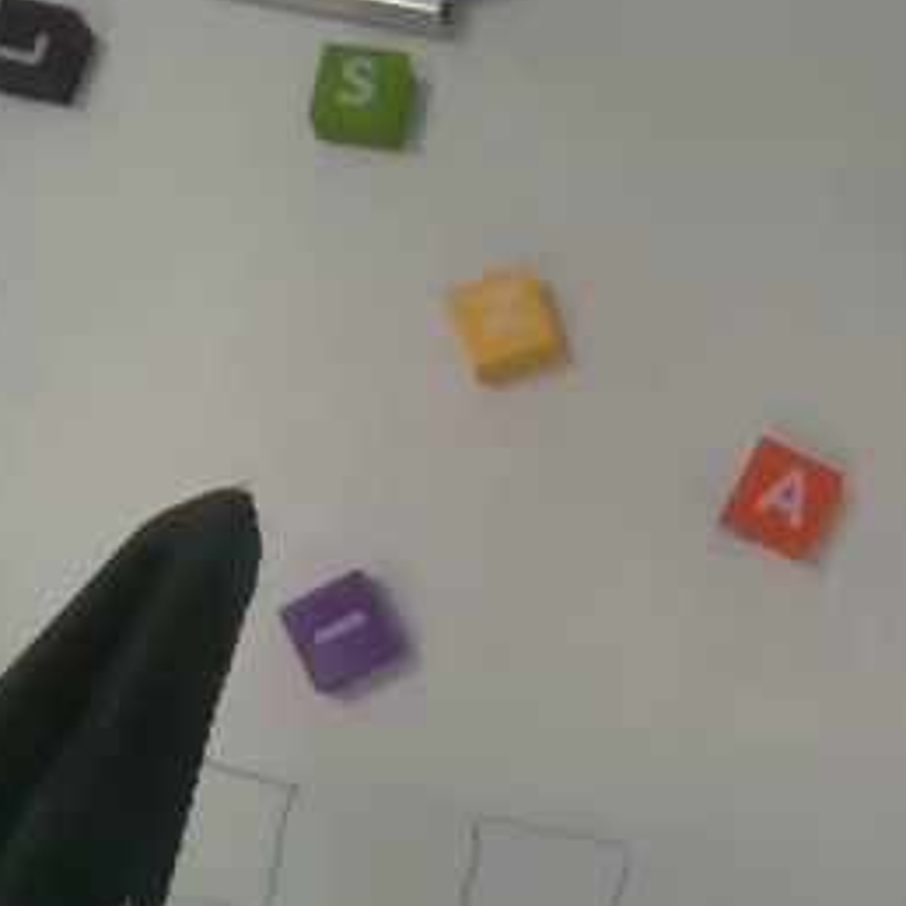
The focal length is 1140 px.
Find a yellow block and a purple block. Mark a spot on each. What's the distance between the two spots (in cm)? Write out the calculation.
Yellow block: pixel (505, 323), depth ≈ 37.5 cm
Purple block: pixel (341, 631), depth ≈ 35.9 cm
Offset in the image plane ≈ 11.3 cm
Depth offset = 37.5 − 35.9 = 1.6 cm
Straight-line distance = √(offset in the image plane² + depth offset²) = √(11.3² + 1.6²) = 11.4 cm
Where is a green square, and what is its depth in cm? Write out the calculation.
Position in the image: (365, 82)
Edge pixels: (314, 88), (411, 105)
Apparent size = √((411 − 314)² + (105 − 88)²) = 98 px
True size ≈ 3.4 cm
Depth = focal length × true size ÷ apparent size = 1140 × 3.4 ÷ 98 = 39.6 cm
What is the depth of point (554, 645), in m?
0.374
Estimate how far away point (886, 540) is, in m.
0.379
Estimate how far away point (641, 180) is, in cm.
40.1
